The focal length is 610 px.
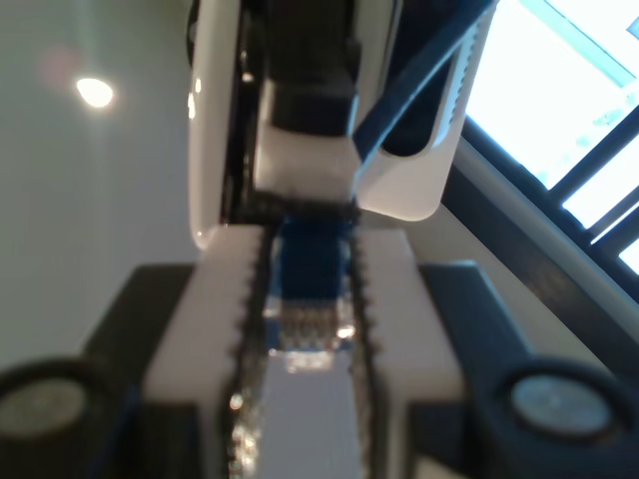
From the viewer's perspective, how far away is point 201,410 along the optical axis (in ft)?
0.247

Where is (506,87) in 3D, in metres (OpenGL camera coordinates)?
(0.650, 0.537, -2.101)

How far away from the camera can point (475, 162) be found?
2.001 meters

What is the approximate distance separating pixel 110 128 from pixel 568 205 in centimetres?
145.2

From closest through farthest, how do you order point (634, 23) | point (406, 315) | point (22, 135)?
1. point (406, 315)
2. point (22, 135)
3. point (634, 23)

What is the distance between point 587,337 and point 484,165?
2.108 ft

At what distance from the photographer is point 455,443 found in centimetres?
7.7

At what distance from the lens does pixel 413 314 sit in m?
0.091

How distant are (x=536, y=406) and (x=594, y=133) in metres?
2.275

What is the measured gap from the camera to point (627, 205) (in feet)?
6.497

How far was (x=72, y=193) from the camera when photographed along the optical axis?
5.203ft

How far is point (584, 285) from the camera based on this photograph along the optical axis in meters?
1.891

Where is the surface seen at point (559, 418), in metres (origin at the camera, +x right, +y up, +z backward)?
(0.027, -0.019, -0.068)

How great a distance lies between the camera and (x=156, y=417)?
7.6 cm

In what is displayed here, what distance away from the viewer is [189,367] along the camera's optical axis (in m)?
0.080

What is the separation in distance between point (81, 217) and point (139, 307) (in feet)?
5.268

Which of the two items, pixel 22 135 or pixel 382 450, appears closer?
pixel 382 450

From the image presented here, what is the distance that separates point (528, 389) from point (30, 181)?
167.5cm

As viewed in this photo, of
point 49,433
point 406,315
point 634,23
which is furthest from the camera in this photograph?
point 634,23

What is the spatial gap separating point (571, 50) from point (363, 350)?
7.564 ft

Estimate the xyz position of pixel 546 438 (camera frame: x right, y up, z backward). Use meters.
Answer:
(0.025, -0.021, -0.066)

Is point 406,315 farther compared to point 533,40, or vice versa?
point 533,40

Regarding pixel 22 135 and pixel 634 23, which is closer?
pixel 22 135
